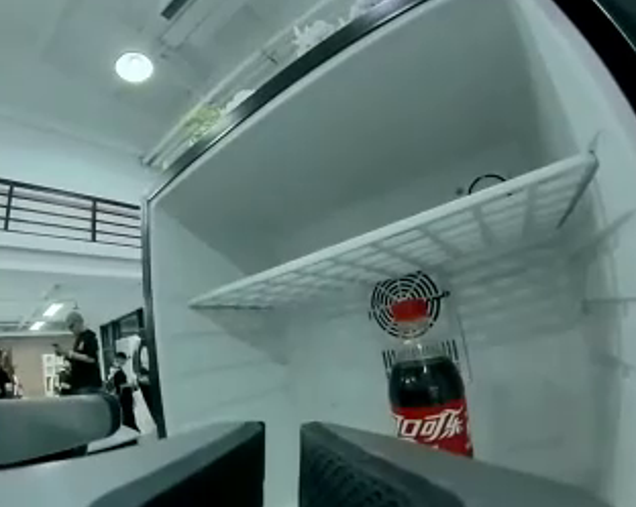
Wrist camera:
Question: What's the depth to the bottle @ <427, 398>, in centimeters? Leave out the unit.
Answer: 22.1

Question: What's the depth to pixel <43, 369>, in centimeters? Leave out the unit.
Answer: 398.3

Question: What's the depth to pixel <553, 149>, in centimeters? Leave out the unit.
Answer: 19.3

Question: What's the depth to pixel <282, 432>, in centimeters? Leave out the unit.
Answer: 36.8

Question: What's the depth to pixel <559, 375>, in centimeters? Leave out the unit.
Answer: 25.2

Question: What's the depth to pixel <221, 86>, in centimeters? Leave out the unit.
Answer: 393.3

